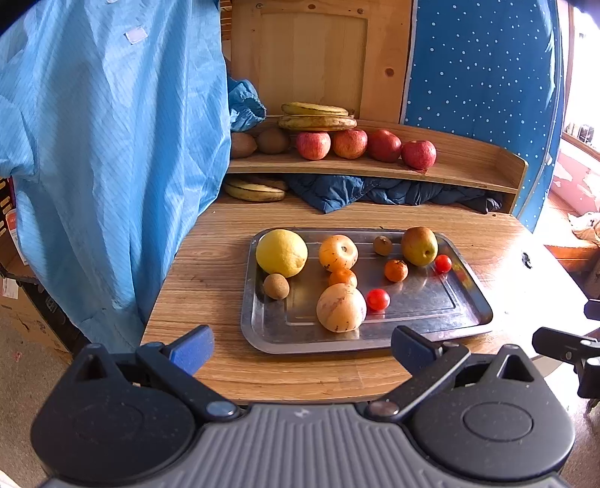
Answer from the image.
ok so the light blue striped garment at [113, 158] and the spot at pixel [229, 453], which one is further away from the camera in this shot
The light blue striped garment at [113, 158]
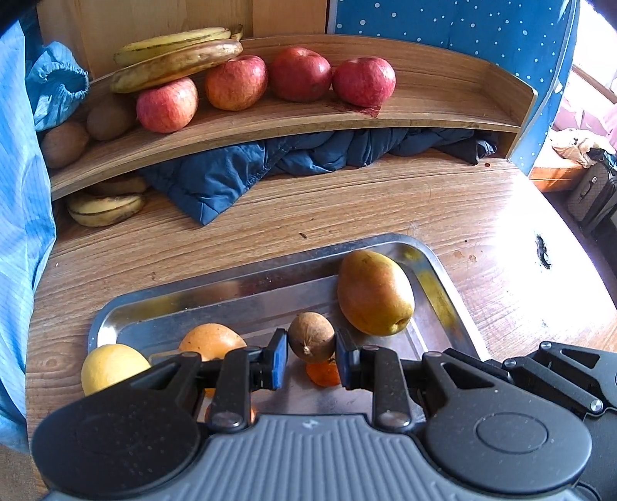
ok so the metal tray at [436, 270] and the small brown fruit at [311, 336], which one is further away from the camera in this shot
The metal tray
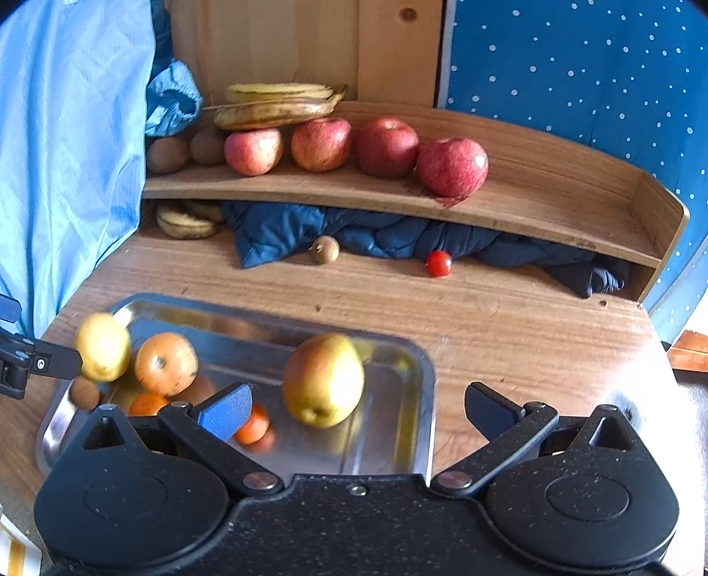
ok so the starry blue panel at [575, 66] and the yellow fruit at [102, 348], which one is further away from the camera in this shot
The starry blue panel
